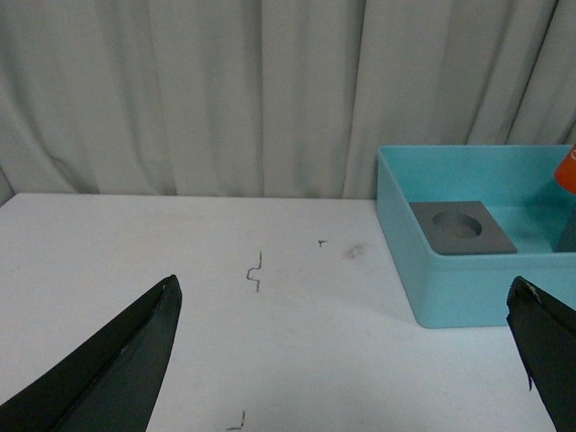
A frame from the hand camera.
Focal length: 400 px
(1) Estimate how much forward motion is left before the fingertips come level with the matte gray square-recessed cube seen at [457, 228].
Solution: roughly 281 millimetres
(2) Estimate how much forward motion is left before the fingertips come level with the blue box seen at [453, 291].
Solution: roughly 202 millimetres
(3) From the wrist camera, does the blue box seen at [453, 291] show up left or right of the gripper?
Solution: right
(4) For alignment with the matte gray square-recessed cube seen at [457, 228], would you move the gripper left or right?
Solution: right
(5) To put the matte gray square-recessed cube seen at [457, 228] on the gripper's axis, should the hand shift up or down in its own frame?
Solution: down
